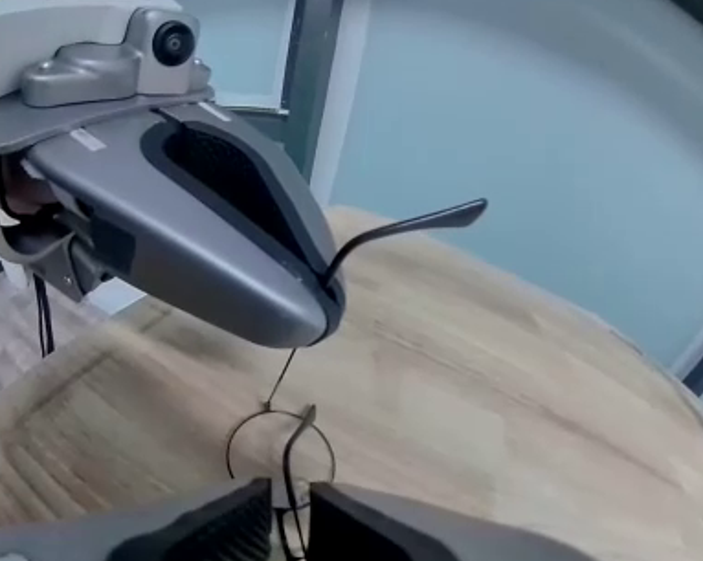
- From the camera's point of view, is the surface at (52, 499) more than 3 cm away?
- Yep.
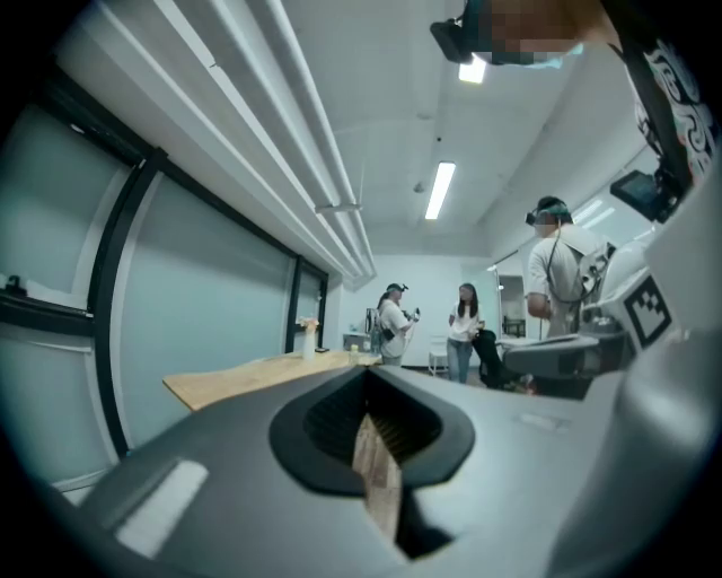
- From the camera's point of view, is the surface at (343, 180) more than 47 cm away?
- Yep.
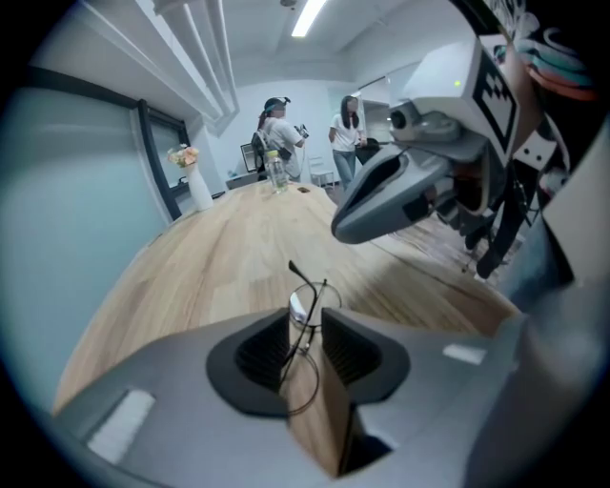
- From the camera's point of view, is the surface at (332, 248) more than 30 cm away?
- Nope.
